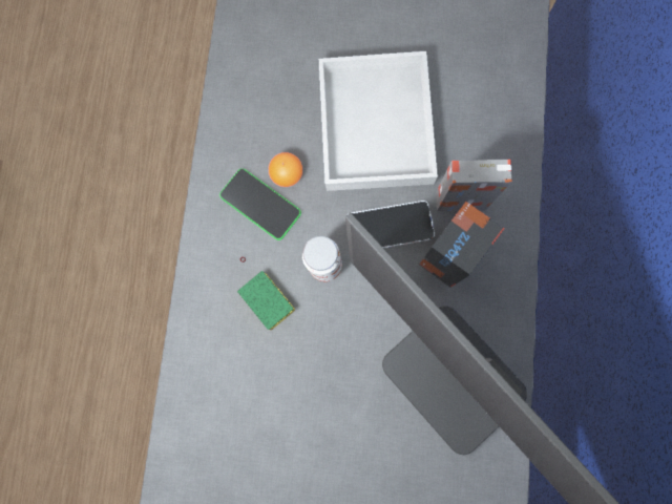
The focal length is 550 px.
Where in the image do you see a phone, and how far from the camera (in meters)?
(260, 204), 1.030 meters

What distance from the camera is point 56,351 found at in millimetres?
1891

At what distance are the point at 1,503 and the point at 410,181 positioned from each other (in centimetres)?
177.4

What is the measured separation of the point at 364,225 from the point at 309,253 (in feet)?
0.574

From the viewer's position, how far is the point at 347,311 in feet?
3.273

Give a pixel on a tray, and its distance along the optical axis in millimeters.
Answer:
(377,121), 1054 millimeters

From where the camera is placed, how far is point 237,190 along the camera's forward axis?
103.7 cm

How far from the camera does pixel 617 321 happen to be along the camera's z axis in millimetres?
1014

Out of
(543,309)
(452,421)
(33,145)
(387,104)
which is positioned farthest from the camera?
(33,145)

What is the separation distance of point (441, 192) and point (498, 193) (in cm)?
10.0

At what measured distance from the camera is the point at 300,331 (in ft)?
3.265

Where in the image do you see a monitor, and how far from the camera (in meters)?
[446, 393], 0.956 meters

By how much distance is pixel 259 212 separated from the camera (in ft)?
3.372

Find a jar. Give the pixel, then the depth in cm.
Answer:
(322,258), 87.7 cm

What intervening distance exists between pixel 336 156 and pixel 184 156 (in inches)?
43.68

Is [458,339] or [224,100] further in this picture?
[224,100]

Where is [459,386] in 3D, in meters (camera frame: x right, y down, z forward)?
(0.217, 0.237, 0.957)

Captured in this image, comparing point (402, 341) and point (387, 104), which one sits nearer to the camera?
point (402, 341)

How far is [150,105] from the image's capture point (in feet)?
6.666

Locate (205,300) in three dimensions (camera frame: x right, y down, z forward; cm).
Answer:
(-24.3, 9.1, 101.2)

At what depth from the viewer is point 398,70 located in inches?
42.11
